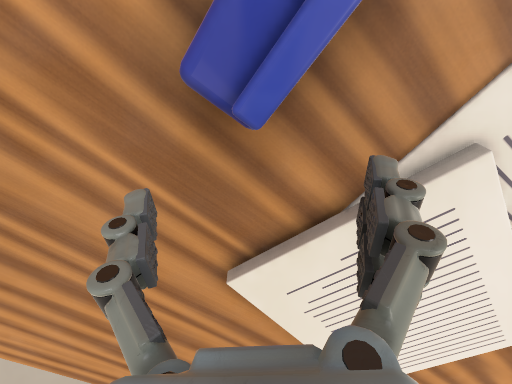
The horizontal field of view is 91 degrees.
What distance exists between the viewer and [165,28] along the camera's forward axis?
14.5cm

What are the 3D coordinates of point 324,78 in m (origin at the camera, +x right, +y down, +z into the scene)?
(0.043, -0.072, 0.160)

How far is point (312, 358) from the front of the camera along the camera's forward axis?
5.5cm

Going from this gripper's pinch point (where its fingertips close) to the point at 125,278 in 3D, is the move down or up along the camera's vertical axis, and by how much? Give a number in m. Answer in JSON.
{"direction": "down", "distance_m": 0.028}

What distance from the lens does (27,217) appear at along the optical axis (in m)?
0.22

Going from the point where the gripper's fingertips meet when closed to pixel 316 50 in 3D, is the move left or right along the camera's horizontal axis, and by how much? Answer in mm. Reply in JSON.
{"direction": "right", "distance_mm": 25}

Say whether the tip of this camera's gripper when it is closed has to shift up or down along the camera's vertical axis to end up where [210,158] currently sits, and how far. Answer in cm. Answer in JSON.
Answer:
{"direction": "up", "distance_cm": 2.7}

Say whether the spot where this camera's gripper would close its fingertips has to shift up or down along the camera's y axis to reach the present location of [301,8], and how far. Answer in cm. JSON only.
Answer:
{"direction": "up", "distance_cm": 7.6}

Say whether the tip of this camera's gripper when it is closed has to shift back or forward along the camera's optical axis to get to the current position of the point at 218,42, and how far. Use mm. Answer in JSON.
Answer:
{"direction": "back", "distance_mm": 33}

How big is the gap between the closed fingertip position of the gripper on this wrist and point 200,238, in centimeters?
11.1

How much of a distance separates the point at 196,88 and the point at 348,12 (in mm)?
73

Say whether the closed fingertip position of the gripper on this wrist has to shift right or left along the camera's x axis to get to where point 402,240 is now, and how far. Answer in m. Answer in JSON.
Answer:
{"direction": "right", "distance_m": 0.046}

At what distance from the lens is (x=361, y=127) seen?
0.583 feet

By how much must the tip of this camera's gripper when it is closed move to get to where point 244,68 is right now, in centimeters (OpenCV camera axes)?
(-0.6, -6.0, -2.7)

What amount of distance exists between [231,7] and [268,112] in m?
0.04

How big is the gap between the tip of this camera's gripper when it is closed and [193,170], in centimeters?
7.2

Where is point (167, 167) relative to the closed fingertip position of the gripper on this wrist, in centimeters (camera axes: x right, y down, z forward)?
(-6.8, -2.1, 4.9)

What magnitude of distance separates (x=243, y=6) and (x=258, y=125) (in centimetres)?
4.9

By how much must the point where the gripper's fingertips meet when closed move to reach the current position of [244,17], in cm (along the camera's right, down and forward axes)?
(-0.5, -7.6, -3.8)

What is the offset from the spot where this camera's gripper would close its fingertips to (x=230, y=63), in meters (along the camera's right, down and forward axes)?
(-0.012, -0.062, -0.028)
